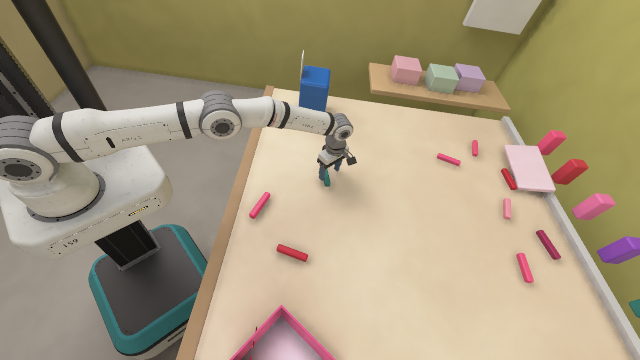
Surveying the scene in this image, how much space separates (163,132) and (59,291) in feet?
4.598

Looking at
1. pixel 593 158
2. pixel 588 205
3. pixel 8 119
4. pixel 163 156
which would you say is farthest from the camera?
pixel 163 156

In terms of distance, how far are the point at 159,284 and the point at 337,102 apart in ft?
3.868

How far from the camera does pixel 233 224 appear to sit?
2.978ft

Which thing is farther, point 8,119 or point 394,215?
point 394,215

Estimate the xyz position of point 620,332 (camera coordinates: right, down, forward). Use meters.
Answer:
(0.896, 0.455, 0.838)

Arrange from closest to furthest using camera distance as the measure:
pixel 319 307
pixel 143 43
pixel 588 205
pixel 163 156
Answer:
pixel 319 307, pixel 588 205, pixel 163 156, pixel 143 43

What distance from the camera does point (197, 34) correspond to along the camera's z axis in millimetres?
2354

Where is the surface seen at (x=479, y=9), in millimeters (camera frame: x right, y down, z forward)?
(1139, -1217, 2005)

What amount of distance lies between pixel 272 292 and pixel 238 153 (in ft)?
5.049

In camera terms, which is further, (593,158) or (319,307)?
(593,158)

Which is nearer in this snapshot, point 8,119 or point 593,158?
point 8,119

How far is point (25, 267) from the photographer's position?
1.470 meters

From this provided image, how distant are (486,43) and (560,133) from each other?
1.367 metres

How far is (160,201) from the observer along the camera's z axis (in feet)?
2.624

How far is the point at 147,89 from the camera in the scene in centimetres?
250.2

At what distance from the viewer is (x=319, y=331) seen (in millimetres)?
747

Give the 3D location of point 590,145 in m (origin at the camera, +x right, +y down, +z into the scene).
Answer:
(1.542, -0.197, 1.601)

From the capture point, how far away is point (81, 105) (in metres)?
0.720

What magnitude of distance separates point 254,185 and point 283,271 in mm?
339

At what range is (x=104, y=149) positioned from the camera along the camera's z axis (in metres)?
0.616

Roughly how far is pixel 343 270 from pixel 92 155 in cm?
70.4

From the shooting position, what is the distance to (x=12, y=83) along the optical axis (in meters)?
0.636
